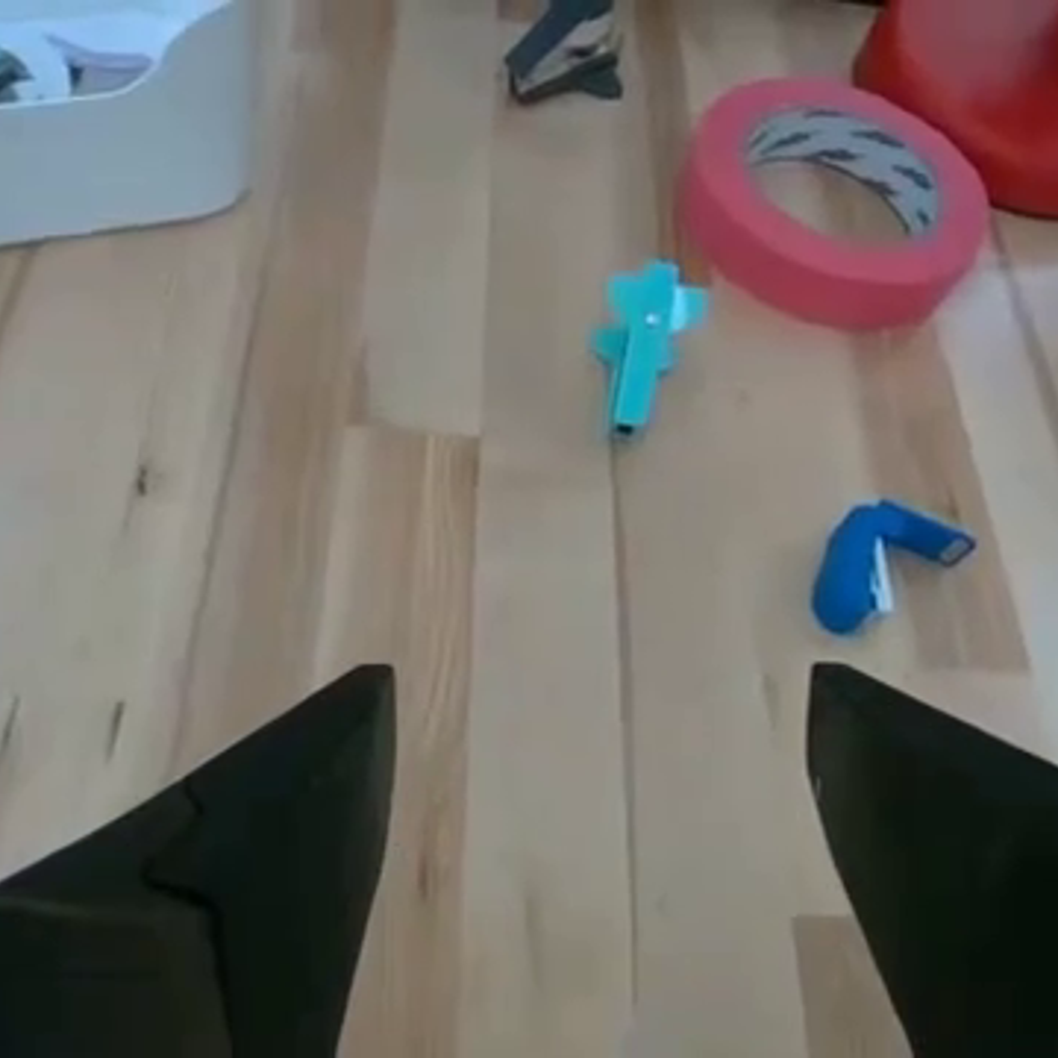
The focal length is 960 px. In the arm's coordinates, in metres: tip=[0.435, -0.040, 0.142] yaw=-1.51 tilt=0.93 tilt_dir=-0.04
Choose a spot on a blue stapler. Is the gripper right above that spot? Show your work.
Blue stapler: at (883, 527)
Going straight down, the gripper lands at: (486, 945)
Offset right in the picture ≈ 0.121 m
Offset up in the picture ≈ 0.121 m
Picture right, in the arm's axes = (cos(yaw), sin(yaw)) = (cos(-1.51), sin(-1.51)) = (0.061, -0.998)
Picture up, in the arm's axes = (-sin(yaw), cos(yaw)) = (0.998, 0.061)
Move = offset right × picture right + offset up × picture up = 0.121 × (0.061, -0.998) + 0.121 × (0.998, 0.061) = (0.128, -0.113) m
New position = tip + move = (0.435, -0.040) + (0.128, -0.113) = (0.563, -0.153) m
Length of the move = √(0.128² + (-0.113)²) = 0.171 m
Lined up (within 0.02 m)? 0.171 ≥ 0.02, so no
